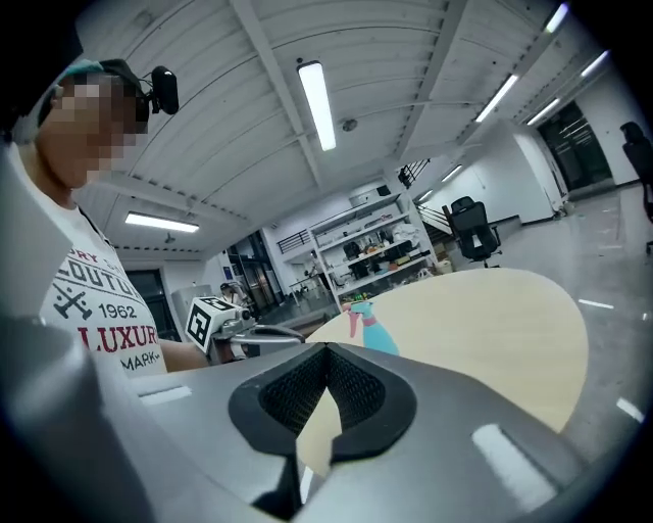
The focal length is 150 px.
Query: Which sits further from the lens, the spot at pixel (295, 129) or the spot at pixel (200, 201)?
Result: Of the pair the spot at pixel (200, 201) and the spot at pixel (295, 129), the one farther out is the spot at pixel (200, 201).
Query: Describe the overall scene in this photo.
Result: This is a wide-angle view of a large indoor room with a white ceiling, bright strip lights and a shiny grey floor. A person in a cap and a printed white T-shirt stands on the left, and a light-coloured table holds a spray bottle in front of the gripper. Shelves full of items and black office chairs are in the background.
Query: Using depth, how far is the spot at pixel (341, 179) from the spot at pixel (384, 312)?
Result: The estimated distance from the spot at pixel (384, 312) to the spot at pixel (341, 179) is 3.2 m.
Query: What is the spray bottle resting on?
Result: The spray bottle is on the round, light wood-coloured table.
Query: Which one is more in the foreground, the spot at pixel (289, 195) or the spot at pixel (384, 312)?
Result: Between the spot at pixel (289, 195) and the spot at pixel (384, 312), the lens is nearest to the spot at pixel (384, 312).
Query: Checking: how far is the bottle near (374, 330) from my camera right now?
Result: Measured from the camera, the bottle near (374, 330) is 0.3 m away.
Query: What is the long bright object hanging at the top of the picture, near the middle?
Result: It is a ceiling strip light that is switched on.
